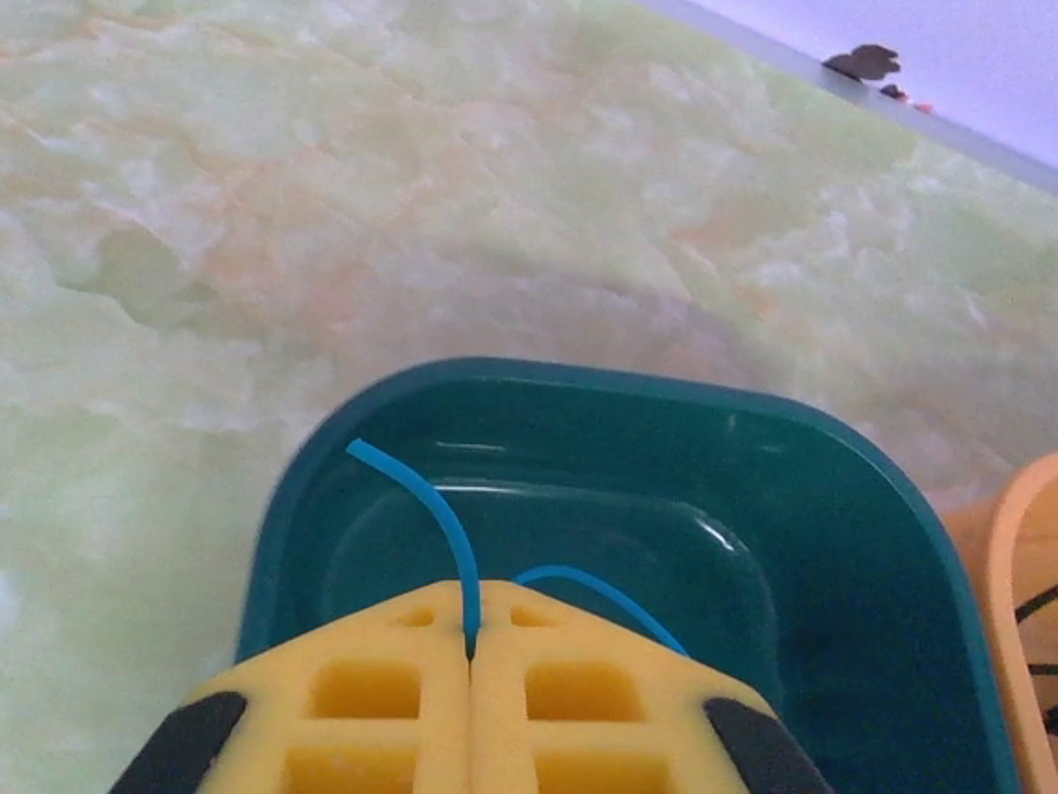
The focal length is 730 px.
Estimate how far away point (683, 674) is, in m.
0.068
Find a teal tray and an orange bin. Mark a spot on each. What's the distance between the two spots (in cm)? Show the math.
Teal tray: at (737, 510), depth ≈ 21.4 cm
Orange bin: at (1006, 534), depth ≈ 17.8 cm
Offset across the image ≈ 5.3 cm
Depth offset = 21.4 - 17.8 = 3.6 cm
Total distance = √(offset across the image² + depth offset²) = √(5.3² + 3.6²) = 6.4 cm
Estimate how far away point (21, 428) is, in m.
0.202
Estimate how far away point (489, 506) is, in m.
0.214
